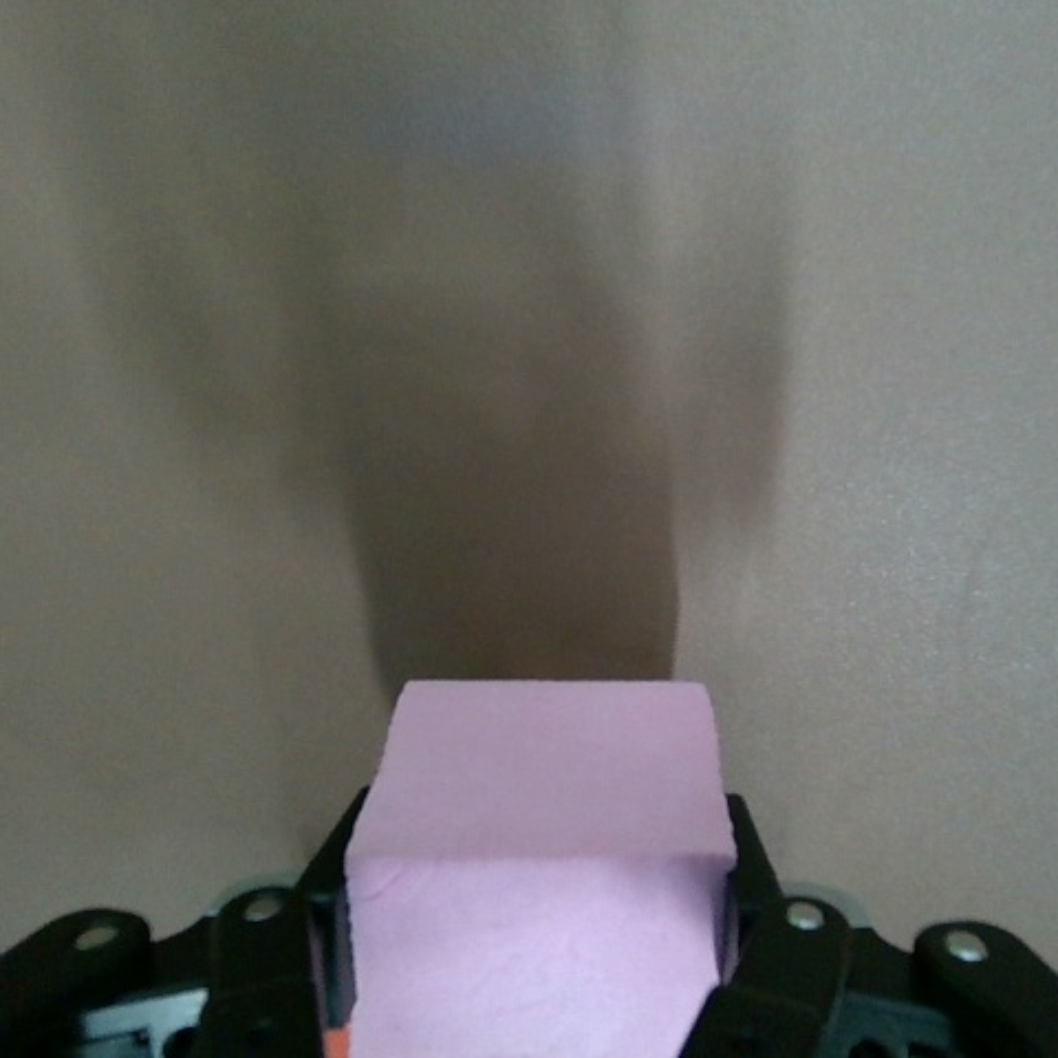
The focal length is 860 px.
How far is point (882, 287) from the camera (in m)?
0.166
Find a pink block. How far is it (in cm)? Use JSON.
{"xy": [543, 854], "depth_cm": 12.1}
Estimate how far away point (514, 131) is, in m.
0.165
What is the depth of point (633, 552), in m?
0.192
